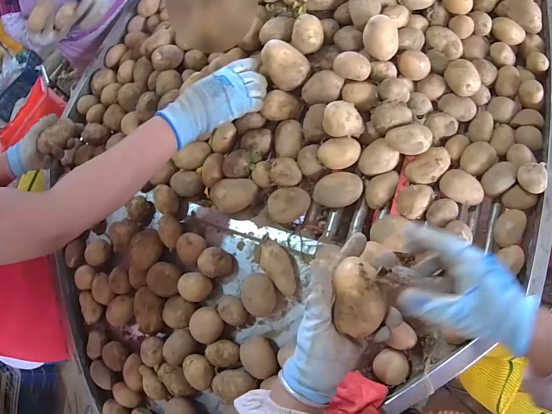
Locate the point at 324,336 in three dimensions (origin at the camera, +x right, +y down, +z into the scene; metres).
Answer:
(0.041, 0.118, 0.299)

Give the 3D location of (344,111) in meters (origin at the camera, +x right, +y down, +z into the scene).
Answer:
(0.091, -0.132, 0.460)

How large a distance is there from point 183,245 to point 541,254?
0.52 metres

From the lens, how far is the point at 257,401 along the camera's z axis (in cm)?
31.5

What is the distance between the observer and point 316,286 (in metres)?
0.30

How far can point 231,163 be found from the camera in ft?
1.76

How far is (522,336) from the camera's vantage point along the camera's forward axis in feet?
0.73

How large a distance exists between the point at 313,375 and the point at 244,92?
376 mm

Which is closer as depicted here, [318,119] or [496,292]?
[496,292]

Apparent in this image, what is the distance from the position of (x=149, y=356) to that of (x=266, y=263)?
9.75 inches

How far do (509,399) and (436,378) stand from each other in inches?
6.96

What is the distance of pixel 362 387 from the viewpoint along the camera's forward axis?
37.6 centimetres

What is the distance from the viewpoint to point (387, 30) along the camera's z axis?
1.421ft

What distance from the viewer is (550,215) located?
377mm

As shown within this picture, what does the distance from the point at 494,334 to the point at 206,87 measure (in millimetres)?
455

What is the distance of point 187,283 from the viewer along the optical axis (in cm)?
49.6

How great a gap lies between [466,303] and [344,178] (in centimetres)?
27.0

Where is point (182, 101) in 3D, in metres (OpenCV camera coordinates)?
(-0.135, -0.146, 0.461)

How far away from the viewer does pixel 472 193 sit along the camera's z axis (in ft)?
1.47
